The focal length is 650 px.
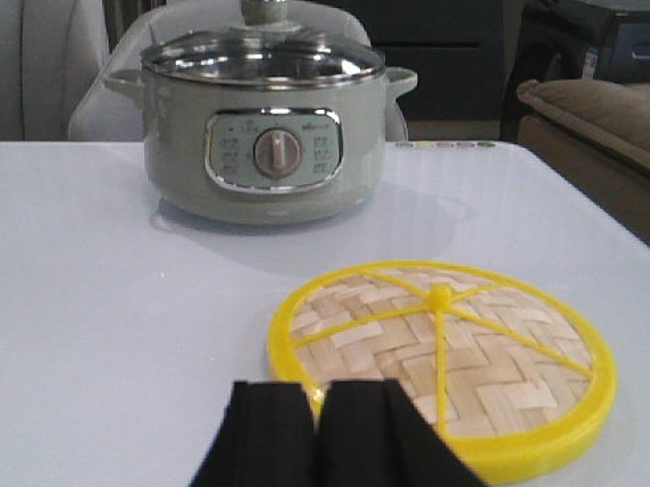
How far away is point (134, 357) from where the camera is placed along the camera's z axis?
428 mm

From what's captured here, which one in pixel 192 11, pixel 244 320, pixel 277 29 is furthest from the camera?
pixel 192 11

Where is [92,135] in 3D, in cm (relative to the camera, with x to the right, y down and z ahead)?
(-31.8, -14.7, 88.8)

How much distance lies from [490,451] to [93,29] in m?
1.230

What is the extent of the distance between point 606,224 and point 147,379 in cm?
48.4

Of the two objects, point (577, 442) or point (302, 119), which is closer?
point (577, 442)

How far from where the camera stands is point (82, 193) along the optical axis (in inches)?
27.00

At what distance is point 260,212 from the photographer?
0.583 meters

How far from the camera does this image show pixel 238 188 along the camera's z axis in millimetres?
564

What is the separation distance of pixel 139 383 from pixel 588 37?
68.86 inches

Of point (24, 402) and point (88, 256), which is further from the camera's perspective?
point (88, 256)

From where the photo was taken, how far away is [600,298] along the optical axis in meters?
0.527

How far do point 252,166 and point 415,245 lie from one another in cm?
16.7

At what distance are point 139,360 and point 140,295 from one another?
0.278ft

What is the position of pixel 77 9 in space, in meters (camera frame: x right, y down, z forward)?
(-0.497, -0.469, 1.314)

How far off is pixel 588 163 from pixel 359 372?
120.3 cm

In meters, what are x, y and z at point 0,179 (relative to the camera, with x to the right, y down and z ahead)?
(-0.356, -0.070, 0.713)

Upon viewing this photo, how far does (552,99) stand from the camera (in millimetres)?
1587

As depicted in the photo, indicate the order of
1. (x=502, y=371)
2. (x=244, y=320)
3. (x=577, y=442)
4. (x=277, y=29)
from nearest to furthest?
(x=577, y=442), (x=502, y=371), (x=244, y=320), (x=277, y=29)

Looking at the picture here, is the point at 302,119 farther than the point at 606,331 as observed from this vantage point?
Yes

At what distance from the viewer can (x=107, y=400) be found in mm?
389

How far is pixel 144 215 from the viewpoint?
641 millimetres

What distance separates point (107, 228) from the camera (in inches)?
24.00
